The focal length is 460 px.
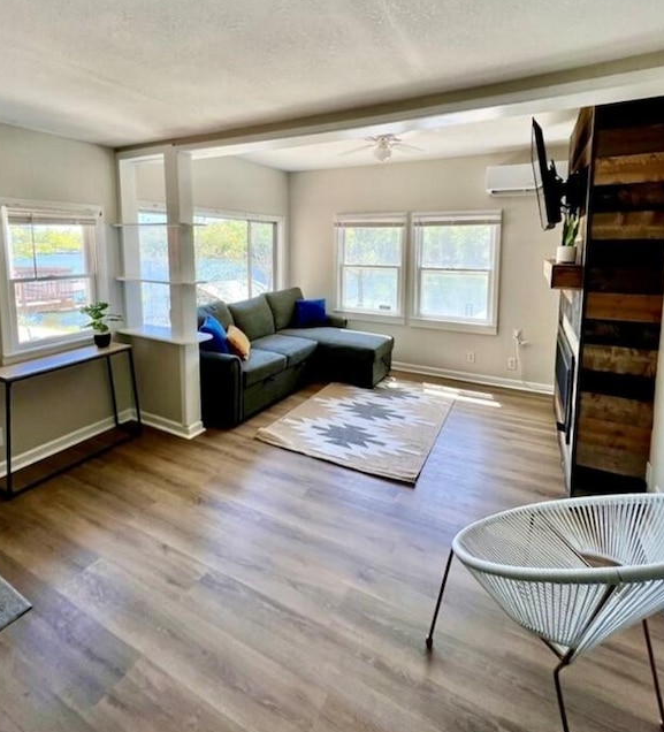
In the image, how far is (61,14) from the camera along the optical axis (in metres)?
1.62

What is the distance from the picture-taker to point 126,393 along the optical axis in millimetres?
4007

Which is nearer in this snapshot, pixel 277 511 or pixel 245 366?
pixel 277 511

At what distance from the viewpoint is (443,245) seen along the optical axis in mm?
5386

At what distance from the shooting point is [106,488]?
292cm

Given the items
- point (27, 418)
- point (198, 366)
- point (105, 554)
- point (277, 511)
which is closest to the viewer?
point (105, 554)

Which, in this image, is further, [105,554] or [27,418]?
[27,418]

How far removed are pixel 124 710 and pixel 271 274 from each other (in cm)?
524

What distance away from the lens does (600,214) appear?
262 cm

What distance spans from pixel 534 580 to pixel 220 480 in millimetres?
2245

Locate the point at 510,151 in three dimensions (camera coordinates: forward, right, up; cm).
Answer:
(484, 182, 219)

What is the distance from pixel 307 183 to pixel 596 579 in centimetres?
580

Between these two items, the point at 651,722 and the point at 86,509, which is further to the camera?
the point at 86,509

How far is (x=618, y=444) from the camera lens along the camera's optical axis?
2797 mm

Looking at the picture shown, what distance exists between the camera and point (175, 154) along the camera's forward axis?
11.2ft

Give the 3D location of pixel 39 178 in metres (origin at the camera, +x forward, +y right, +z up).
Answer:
(3.18, -2.03, 1.30)

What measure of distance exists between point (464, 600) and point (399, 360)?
3.98 meters

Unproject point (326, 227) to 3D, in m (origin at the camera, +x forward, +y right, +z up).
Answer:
(6.04, -0.08, 1.80)

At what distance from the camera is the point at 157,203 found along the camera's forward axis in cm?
431

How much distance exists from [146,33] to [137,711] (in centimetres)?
245

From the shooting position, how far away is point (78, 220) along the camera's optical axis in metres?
3.47

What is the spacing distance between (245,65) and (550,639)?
248 centimetres

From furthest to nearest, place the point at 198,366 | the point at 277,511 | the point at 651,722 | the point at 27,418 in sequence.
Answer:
the point at 198,366, the point at 27,418, the point at 277,511, the point at 651,722
